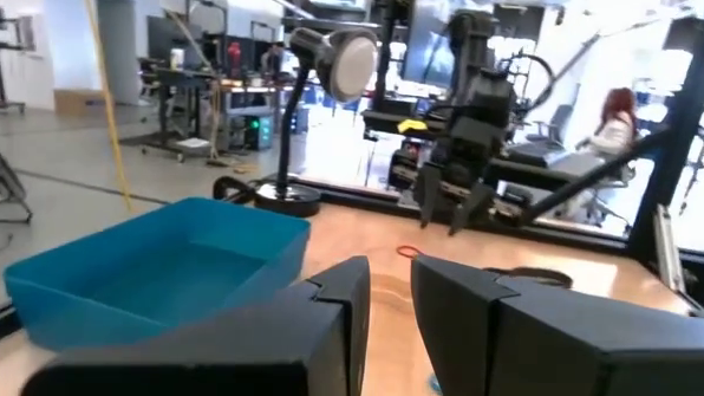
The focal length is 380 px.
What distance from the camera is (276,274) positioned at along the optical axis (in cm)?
40.7

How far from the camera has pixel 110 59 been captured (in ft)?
14.608

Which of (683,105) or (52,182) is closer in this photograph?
(683,105)

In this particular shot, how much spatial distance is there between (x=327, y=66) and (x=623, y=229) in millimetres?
661

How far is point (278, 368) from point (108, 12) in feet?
18.144

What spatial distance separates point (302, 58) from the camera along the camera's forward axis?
66.2 cm

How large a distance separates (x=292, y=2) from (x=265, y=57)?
0.676 m

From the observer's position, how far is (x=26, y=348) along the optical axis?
1.047 ft

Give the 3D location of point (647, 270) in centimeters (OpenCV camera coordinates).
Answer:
(49.1, 12.0, 62.8)

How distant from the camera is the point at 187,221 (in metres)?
0.521

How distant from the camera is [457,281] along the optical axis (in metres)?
0.074

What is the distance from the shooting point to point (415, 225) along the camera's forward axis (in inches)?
28.25

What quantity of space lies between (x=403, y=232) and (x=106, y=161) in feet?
13.269

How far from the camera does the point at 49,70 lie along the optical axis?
450.4 centimetres

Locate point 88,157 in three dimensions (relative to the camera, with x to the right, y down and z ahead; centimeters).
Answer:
(-267.6, -40.6, 384.4)

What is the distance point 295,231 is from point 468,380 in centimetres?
42.9

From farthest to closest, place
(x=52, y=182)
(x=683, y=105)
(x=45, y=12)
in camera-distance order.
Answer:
1. (x=45, y=12)
2. (x=52, y=182)
3. (x=683, y=105)

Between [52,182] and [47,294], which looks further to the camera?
[52,182]

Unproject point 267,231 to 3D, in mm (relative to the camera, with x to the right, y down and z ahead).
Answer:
(-111, 44, 503)

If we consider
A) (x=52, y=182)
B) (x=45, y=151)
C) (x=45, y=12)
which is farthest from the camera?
(x=45, y=12)

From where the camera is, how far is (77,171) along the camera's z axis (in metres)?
3.413

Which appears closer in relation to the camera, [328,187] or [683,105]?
[683,105]
